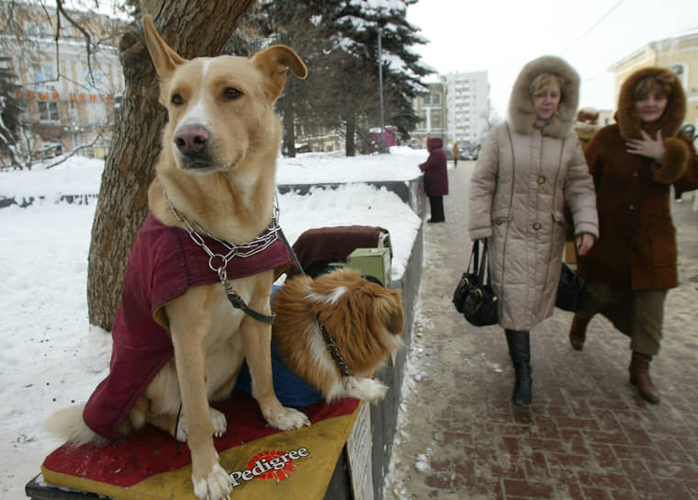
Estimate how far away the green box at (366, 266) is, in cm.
274.8
